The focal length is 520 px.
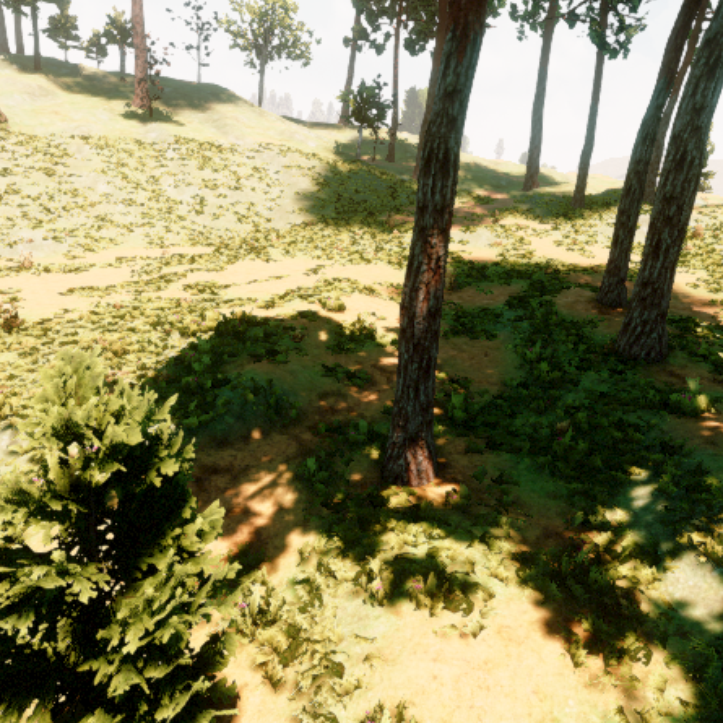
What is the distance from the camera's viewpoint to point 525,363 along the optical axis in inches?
469

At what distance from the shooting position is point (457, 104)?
6.24m

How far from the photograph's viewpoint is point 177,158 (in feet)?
107

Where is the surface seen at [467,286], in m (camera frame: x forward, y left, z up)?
(18.52, -3.92, 2.77)

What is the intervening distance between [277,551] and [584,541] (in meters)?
3.79

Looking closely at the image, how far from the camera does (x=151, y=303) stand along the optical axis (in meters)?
17.3

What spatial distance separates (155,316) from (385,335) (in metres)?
6.85

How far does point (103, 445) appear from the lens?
120 inches

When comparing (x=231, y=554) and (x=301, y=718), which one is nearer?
(x=301, y=718)

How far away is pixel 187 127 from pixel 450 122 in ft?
125

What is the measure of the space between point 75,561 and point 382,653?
10.4 feet

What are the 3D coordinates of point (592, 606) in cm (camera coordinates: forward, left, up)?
(560, -253, -265)

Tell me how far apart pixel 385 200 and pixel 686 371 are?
80.4 feet

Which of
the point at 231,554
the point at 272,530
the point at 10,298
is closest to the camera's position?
the point at 231,554

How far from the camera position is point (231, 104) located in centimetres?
4499

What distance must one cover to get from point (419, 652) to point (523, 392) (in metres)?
6.61

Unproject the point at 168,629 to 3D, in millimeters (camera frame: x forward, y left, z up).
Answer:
(3088, 1027, -1444)

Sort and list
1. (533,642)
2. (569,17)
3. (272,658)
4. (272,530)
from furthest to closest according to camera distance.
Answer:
(569,17), (272,530), (272,658), (533,642)

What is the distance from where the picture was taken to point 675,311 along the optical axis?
15.7 m

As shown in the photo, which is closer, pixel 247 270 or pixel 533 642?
pixel 533 642

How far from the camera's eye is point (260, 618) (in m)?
6.04

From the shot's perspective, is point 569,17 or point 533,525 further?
point 569,17

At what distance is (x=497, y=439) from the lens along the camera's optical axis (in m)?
8.94
